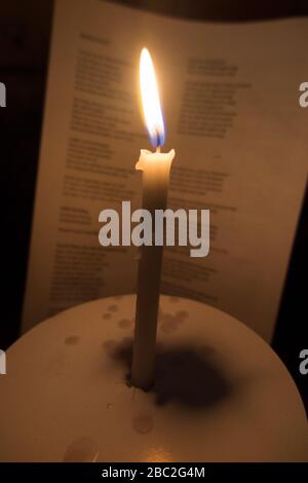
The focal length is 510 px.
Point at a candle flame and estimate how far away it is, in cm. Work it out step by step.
Position in the image: (151, 100)
Edges: (143, 48), (158, 147)
Size in pixels = sqrt((158 - 143)^2 + (147 - 48)^2) = 100 px
Actual size: about 4.3 cm
Depth = focal length * actual size / size in pixels = 510 * 4.3 / 100 = 21.9 cm
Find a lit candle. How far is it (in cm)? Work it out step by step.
Position in the image: (150, 252)
Edges: (144, 387), (147, 51)
Size in pixels = sqrt((147 - 144)^2 + (387 - 51)^2) = 336 px
Actual size: about 14.3 cm
Depth = focal length * actual size / size in pixels = 510 * 14.3 / 336 = 21.7 cm
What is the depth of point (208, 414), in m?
0.216
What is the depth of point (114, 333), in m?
0.260
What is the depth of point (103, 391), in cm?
22.6
